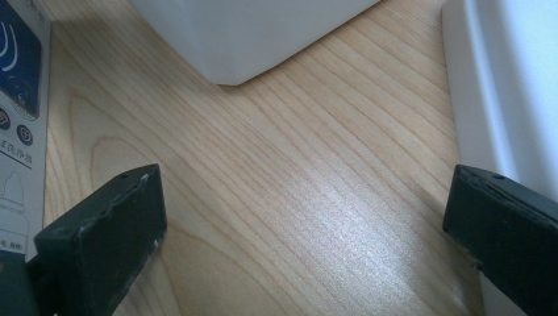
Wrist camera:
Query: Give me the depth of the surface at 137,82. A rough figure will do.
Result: 13 centimeters
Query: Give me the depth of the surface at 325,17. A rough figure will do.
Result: 12 centimeters
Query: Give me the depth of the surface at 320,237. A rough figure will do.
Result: 10 centimeters
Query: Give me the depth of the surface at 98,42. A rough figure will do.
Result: 14 centimeters
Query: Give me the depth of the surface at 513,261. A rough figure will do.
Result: 6 centimeters
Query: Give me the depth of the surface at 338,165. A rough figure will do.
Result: 11 centimeters
